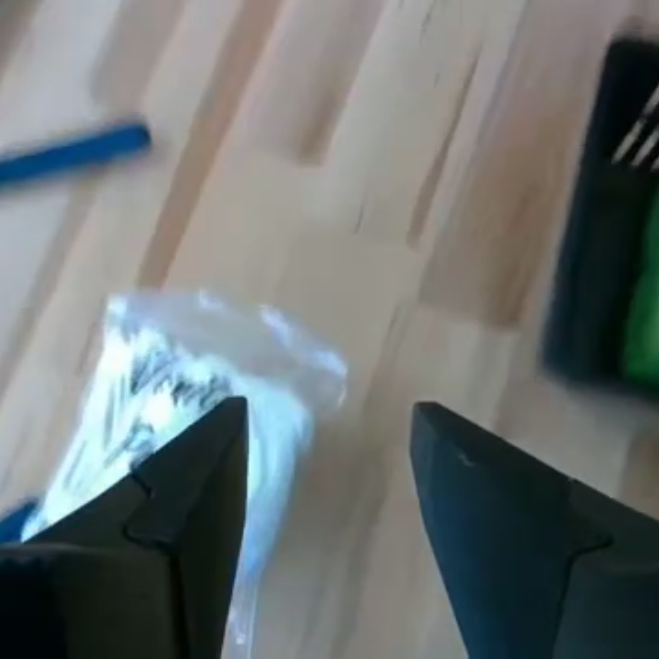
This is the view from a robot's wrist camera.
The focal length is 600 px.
**How far must the jaws travel forward to reach the level of the blue razor at <17, 160>?
1) 50.7 cm
2) 16.6 cm
3) 29.0 cm
4) 9.5 cm**
2

**Relative to my gripper, is the blue razor at <17, 160> on the left or the right?
1) right
2) left**
2

